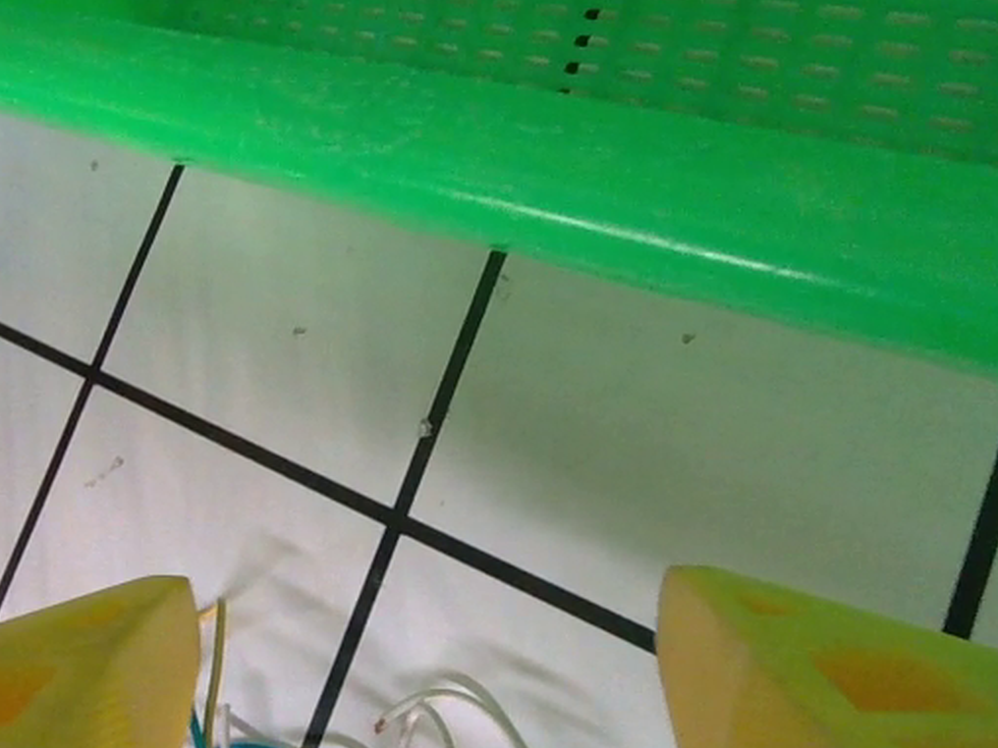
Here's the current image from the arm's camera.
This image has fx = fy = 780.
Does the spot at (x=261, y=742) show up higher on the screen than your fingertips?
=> no
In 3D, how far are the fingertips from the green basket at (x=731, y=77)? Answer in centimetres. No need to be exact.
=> roughly 13cm
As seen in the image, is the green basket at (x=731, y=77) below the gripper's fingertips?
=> no
